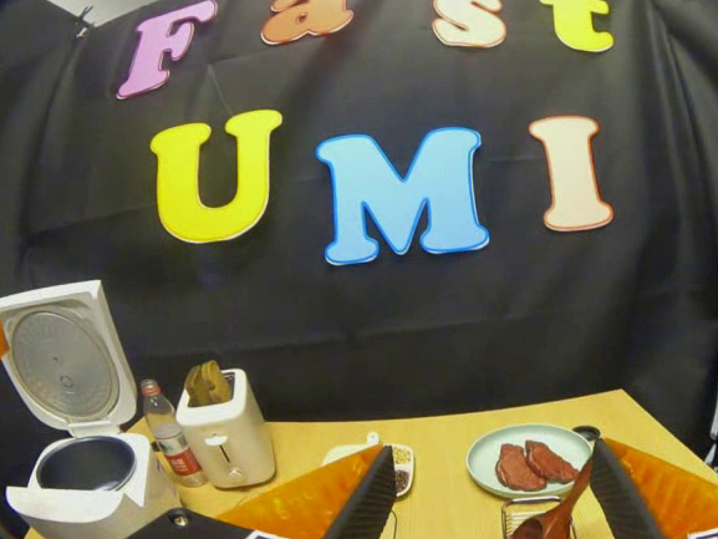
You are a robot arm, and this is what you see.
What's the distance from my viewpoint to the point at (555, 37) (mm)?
777
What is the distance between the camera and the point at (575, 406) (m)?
0.648
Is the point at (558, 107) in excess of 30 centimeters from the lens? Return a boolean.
true
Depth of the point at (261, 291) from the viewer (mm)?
856
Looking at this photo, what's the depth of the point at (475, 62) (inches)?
31.3
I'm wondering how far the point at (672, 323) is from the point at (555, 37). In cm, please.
87.9
